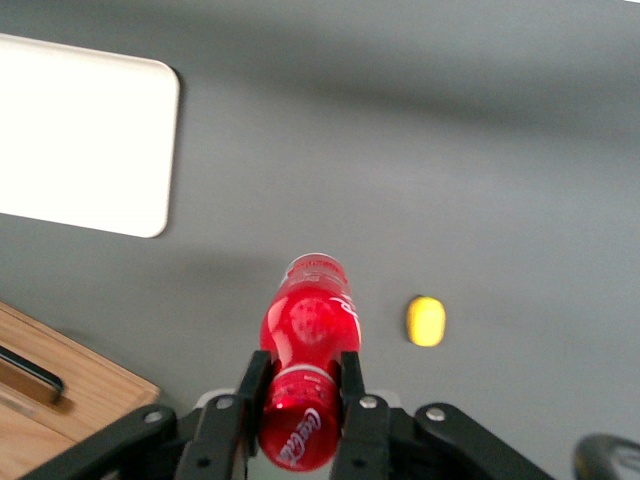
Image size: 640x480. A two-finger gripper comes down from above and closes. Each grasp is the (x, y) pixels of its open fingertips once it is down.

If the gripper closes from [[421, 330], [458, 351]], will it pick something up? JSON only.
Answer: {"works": false, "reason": "finger_hits_object"}

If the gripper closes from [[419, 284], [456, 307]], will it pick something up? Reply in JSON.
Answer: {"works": false, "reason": "slips"}

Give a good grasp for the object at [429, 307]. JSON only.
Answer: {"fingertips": [[401, 317], [445, 319]]}

